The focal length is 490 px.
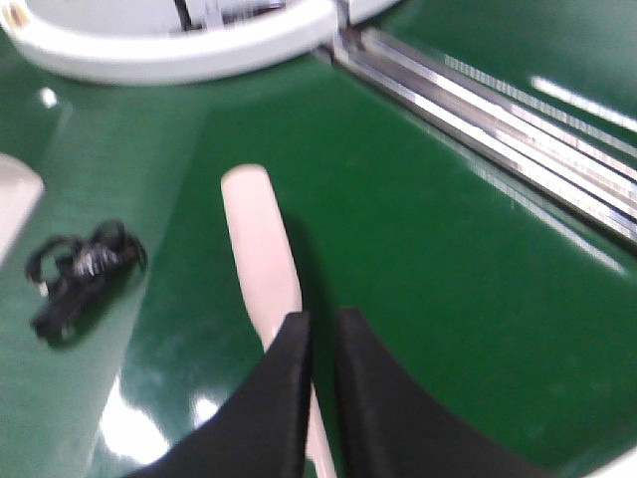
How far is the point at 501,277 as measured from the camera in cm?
36.7

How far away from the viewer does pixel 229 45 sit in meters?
0.540

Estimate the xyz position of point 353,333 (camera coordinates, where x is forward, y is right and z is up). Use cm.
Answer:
(10.5, 0.7, -2.4)

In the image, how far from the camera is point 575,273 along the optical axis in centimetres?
36.4

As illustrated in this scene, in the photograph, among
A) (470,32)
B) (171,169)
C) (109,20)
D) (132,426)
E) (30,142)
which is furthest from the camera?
(109,20)

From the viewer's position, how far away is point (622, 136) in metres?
0.450

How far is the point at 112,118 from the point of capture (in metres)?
0.528

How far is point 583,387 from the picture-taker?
31.1 centimetres

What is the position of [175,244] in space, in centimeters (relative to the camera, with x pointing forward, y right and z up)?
(41.3, -12.0, -1.9)

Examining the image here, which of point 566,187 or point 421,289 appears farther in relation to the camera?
point 566,187

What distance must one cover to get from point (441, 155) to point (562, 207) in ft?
0.365

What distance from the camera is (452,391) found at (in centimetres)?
31.6

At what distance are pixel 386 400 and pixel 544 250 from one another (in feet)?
1.116

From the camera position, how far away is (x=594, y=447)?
0.946 ft

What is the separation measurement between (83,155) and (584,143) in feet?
1.567

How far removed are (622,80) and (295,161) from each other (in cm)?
34.4

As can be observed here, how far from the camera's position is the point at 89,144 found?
0.502 m

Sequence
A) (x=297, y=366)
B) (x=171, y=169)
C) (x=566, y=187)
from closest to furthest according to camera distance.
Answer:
(x=297, y=366)
(x=566, y=187)
(x=171, y=169)

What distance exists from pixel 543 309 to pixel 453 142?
182mm

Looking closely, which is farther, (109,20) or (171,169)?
(109,20)

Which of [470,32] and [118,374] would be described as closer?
[118,374]

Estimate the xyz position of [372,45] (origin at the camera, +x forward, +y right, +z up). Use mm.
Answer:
(585, 64, 210)

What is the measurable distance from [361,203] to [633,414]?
0.782 ft
